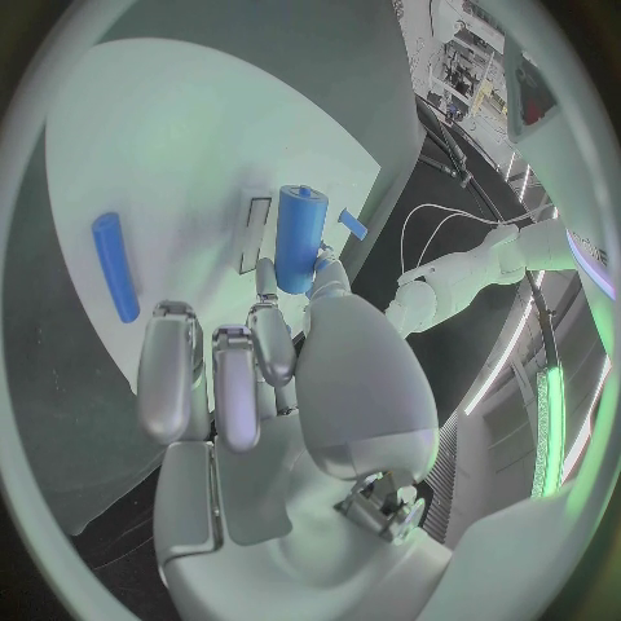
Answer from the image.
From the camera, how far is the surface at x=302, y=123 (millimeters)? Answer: Roughly 105 mm from the viewpoint.
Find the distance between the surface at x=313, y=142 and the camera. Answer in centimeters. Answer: It's about 12.6 cm away.
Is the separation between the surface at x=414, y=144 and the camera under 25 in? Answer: Yes.
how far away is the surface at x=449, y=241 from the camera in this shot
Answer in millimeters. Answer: About 539 mm from the camera.
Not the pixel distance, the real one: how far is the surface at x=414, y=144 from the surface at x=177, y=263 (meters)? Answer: ~0.598 m
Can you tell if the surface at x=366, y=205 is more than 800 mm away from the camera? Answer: No.
